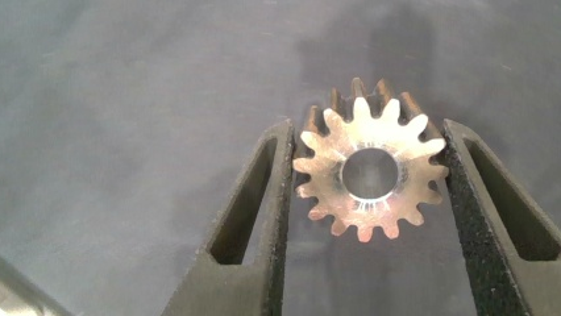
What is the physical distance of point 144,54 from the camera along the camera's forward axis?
0.21 metres

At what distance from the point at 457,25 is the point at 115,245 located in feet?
0.69

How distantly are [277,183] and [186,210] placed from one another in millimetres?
147

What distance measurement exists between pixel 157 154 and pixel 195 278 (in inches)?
6.27

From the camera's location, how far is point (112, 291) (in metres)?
0.26

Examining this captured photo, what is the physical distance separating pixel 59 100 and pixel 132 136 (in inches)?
1.62

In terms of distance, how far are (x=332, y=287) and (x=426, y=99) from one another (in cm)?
10.9

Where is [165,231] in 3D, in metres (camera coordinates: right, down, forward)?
(-0.061, 0.039, 0.238)

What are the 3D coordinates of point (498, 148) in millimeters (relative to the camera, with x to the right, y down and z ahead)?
(99, -4, 185)

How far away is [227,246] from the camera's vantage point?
0.279 feet

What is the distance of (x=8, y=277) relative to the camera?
1.144 feet

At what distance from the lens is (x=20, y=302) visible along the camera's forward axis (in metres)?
0.35

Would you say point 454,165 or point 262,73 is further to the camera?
point 262,73

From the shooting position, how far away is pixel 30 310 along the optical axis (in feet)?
1.17

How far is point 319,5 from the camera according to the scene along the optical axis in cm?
18.7

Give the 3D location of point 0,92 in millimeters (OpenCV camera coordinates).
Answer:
(-143, -34, 236)

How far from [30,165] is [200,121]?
0.10 meters

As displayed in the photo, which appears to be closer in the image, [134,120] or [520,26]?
[520,26]

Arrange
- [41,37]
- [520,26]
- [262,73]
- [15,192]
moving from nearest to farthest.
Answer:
[520,26]
[262,73]
[41,37]
[15,192]

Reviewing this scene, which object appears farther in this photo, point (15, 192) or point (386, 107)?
point (15, 192)

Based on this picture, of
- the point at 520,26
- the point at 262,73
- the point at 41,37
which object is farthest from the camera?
the point at 41,37

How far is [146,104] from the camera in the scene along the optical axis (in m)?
0.22

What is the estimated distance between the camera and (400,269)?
0.21 m
